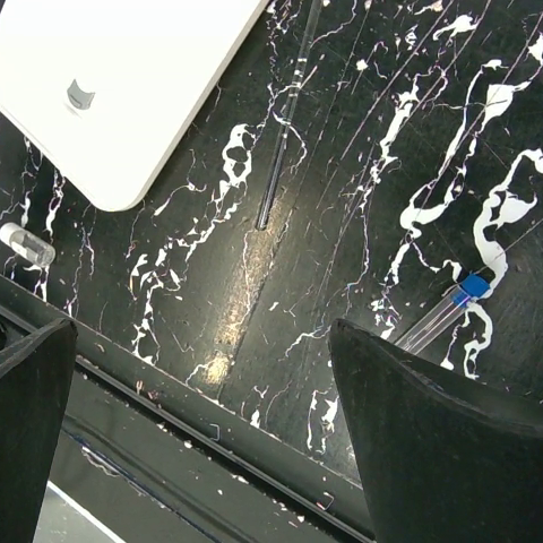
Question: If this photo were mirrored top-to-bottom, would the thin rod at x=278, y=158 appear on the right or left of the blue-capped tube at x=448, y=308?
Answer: Left

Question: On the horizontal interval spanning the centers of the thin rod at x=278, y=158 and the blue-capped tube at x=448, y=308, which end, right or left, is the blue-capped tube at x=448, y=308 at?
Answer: Right

